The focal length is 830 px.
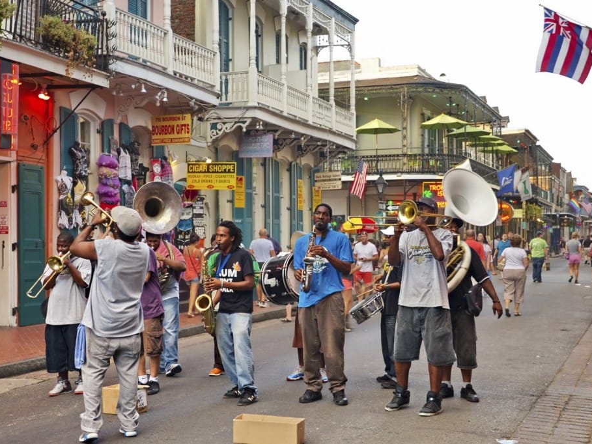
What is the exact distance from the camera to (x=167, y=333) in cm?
943

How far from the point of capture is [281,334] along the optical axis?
13.8 meters

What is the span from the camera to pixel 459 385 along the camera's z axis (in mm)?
8733

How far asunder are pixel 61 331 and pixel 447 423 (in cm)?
395

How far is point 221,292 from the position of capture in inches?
312

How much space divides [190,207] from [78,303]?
10650 millimetres

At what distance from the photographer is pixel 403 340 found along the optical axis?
7.35m

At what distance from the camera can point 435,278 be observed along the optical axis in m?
7.26

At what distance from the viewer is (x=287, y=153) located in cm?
2475

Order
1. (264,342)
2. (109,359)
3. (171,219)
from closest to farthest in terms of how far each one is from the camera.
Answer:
1. (109,359)
2. (171,219)
3. (264,342)

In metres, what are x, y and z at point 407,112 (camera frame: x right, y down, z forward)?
(5.10, -5.03, 38.14)

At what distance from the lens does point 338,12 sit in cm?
2525

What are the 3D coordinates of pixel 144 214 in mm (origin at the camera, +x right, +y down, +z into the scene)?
(-1665, -82, 9112)

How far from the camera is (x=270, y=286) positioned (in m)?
8.46

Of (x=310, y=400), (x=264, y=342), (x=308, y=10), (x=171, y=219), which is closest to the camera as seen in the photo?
(x=310, y=400)

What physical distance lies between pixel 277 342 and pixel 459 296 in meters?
5.16

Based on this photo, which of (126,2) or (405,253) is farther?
(126,2)

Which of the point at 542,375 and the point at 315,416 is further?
the point at 542,375

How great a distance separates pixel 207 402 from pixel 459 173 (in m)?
3.31

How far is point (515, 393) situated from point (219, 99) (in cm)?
1156

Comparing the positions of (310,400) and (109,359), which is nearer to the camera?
(109,359)

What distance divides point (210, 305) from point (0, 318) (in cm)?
695

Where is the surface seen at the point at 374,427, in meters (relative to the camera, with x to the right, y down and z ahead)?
(0.65, 1.68, 6.82)
